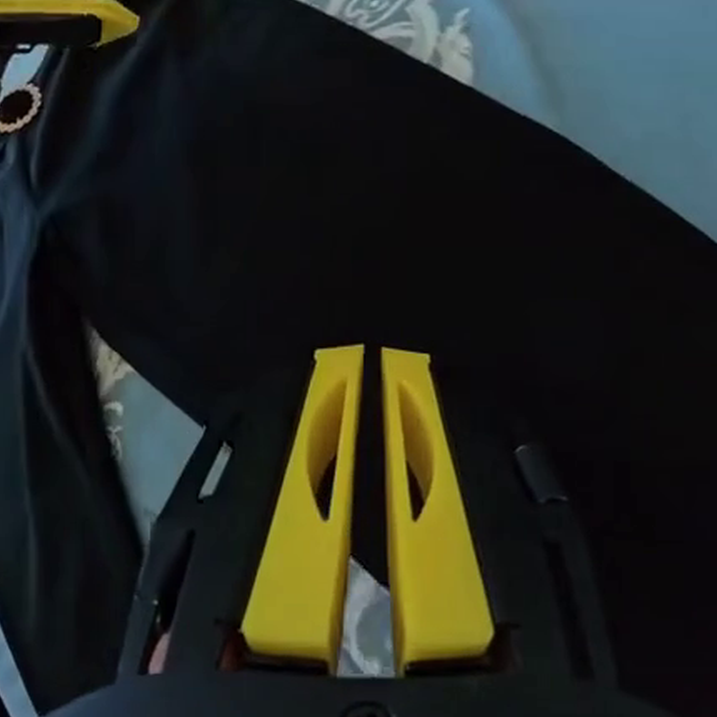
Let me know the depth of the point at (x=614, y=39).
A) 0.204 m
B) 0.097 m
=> A
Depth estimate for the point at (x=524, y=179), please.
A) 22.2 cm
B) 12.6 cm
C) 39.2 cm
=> A
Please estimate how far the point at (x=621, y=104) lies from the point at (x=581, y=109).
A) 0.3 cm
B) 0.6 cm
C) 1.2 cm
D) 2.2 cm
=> D
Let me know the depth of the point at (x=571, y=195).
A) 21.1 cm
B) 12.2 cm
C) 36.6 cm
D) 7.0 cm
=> A
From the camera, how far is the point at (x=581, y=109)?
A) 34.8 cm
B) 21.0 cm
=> B
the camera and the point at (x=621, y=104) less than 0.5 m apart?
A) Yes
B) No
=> A
